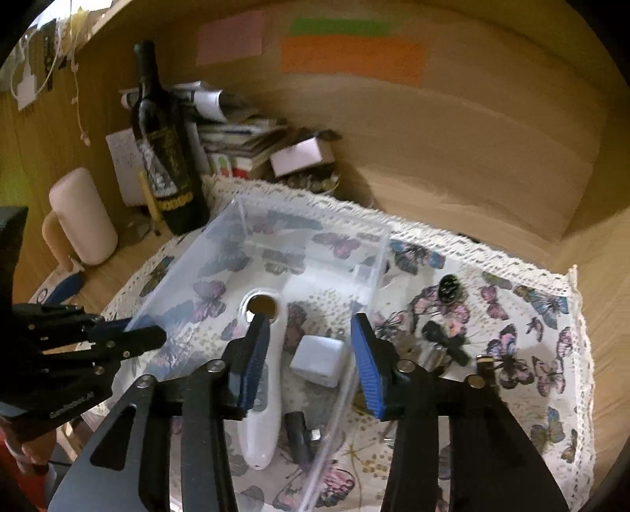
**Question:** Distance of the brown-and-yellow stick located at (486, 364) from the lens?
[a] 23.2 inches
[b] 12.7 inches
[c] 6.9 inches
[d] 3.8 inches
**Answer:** c

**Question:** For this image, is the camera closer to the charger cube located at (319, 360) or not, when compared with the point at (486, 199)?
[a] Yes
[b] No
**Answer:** a

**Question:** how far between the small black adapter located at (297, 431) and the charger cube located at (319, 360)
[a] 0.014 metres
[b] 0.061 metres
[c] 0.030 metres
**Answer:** b

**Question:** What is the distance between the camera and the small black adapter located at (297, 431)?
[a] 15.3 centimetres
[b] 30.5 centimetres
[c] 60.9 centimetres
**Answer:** a

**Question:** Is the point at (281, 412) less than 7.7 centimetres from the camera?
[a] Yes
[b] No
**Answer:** b

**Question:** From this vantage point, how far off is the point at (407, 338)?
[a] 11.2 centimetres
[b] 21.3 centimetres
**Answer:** b

